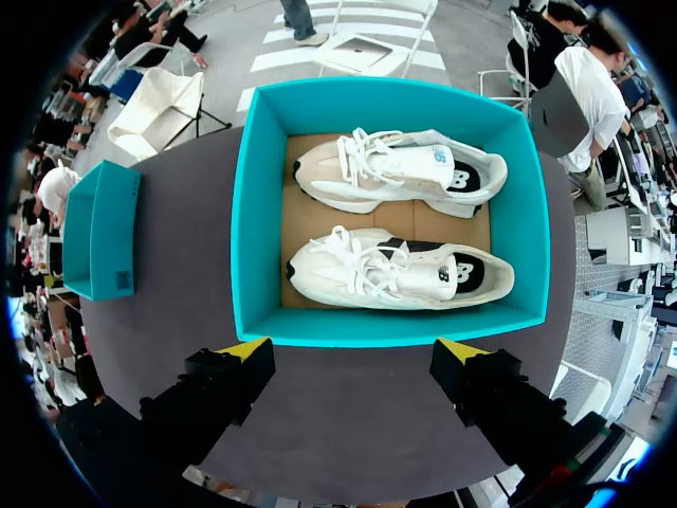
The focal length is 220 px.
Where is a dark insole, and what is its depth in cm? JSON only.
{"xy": [467, 177], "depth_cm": 28.5}
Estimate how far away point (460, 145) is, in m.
0.24
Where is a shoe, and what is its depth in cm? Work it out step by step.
Pixel: (370, 269)
Endpoints: (397, 309), (403, 240)
Size in pixels = √((403 - 397)² + (309 - 240)²) = 69 px
True size ≈ 8.2 cm
Depth = focal length · true size / size in pixels = 220 · 8.2 / 69 = 26.1 cm
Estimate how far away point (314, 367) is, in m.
0.34
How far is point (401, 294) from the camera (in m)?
0.25
